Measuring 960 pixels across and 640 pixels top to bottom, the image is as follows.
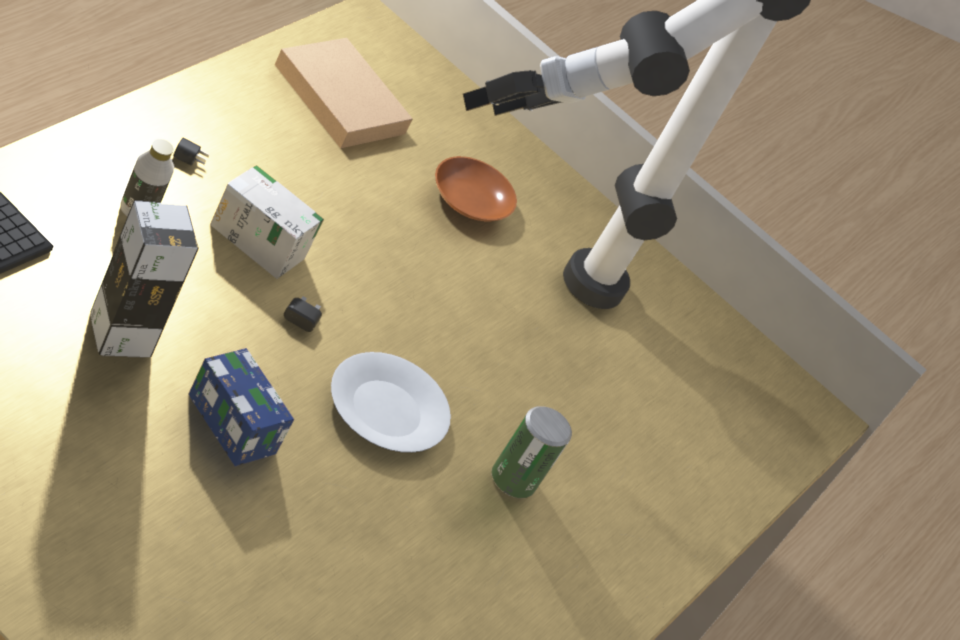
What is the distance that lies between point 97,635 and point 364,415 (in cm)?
53.0

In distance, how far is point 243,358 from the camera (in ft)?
8.233

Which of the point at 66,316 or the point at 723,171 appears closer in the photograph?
the point at 66,316

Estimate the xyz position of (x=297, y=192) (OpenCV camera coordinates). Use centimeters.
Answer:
(-26.5, -18.5, 287.5)

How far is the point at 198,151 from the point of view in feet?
9.228

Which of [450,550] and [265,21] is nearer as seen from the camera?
[450,550]

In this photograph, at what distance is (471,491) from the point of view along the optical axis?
2615 mm

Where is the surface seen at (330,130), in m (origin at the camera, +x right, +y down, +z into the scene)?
(-0.225, -0.285, 2.987)

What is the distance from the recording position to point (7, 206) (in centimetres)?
260.2

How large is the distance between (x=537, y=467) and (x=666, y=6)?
2.703 meters

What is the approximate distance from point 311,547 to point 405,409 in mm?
291

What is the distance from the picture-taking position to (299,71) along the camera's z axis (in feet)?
9.876

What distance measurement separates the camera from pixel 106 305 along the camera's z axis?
2498mm

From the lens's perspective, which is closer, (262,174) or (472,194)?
(262,174)

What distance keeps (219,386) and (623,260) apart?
0.723 metres

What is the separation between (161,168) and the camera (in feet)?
8.694

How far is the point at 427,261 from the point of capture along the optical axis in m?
2.887
